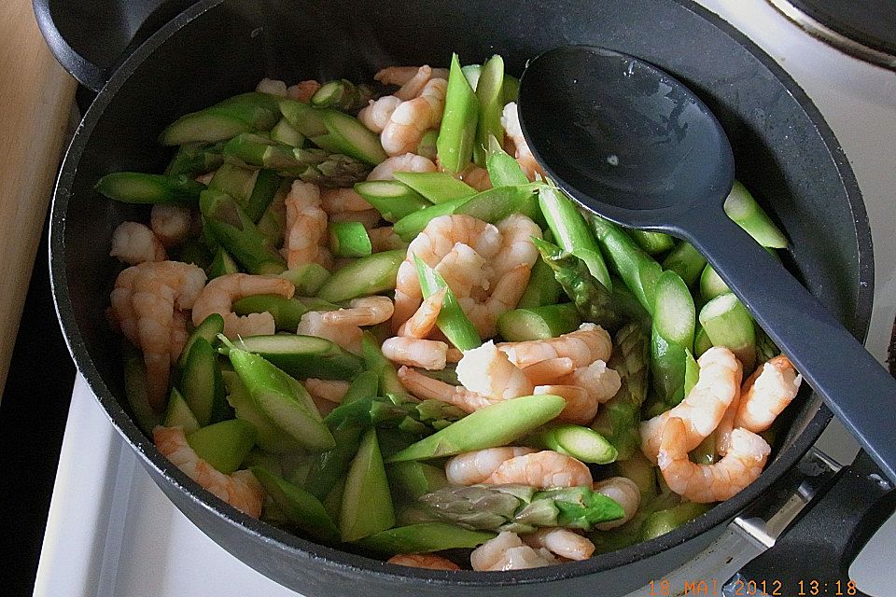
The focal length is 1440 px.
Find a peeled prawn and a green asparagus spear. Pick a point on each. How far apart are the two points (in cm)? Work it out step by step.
Peeled prawn: pixel (157, 315), depth ≈ 45.0 cm
Green asparagus spear: pixel (523, 507), depth ≈ 41.6 cm
Offset across the image ≈ 12.6 cm
Depth offset = 45.0 - 41.6 = 3.4 cm
Total distance = √(offset across the image² + depth offset²) = √(12.6² + 3.4²) = 13.1 cm
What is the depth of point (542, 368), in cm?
43.8
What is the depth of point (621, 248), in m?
0.477
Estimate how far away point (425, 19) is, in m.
0.511
